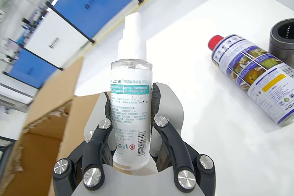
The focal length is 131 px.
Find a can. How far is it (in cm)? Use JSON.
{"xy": [264, 79], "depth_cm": 16.2}
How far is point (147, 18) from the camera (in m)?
2.137
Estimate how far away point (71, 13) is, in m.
2.570
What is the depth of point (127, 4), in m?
2.582
